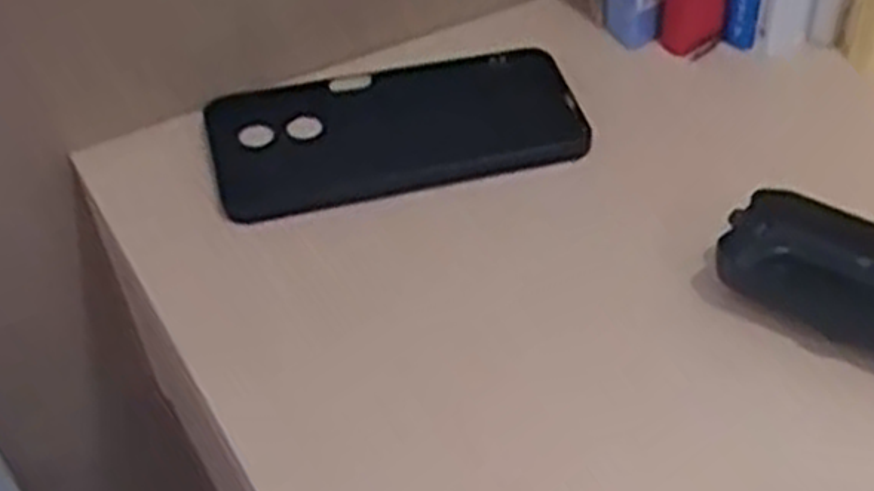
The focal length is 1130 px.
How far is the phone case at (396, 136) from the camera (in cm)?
51.5
